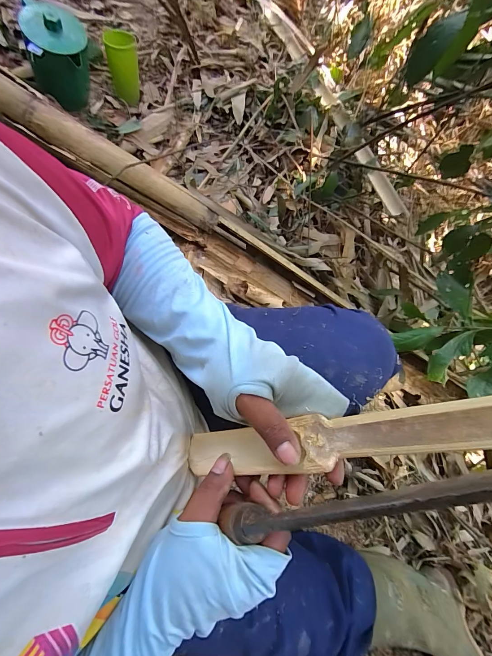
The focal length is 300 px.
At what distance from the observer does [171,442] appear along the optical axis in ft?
0.911

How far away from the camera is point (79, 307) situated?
19.6 centimetres

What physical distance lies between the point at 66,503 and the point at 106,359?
0.091 metres

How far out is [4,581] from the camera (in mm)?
150

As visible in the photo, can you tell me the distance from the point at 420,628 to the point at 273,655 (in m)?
0.350

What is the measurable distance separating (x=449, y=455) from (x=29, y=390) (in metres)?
1.024

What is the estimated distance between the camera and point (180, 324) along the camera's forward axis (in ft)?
0.936

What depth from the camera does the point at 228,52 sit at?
3.498ft

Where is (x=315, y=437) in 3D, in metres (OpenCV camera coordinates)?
(0.055, 0.087, 0.237)

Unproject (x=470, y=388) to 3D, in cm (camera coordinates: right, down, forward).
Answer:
(48.6, 13.2, 66.5)

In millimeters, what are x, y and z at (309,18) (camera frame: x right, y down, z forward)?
(382, -1867, 1882)

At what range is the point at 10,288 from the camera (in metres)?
0.156

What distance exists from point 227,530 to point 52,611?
0.377ft

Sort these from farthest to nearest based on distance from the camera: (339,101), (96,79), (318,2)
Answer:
(318,2) → (339,101) → (96,79)

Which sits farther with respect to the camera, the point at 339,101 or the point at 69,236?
the point at 339,101

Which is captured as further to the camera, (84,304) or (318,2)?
(318,2)

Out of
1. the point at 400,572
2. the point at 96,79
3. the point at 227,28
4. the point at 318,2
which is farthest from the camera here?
the point at 318,2

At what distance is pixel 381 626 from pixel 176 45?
1.598 meters

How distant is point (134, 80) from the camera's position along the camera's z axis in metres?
0.801

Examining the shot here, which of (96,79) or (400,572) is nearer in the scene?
(400,572)

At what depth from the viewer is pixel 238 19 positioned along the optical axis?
1343 millimetres

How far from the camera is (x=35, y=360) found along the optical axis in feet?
0.543

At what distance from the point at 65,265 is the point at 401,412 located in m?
0.248
